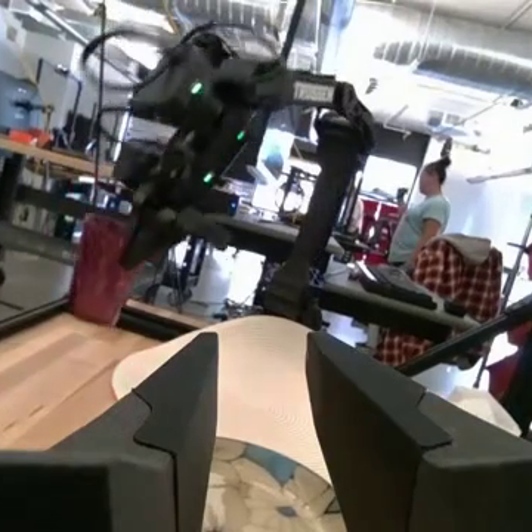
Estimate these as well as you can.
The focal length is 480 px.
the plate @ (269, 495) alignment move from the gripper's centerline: 1.3 in right, 10.5 in down
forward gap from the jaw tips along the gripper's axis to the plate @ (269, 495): 8.8 in
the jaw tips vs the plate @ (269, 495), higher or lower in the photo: higher
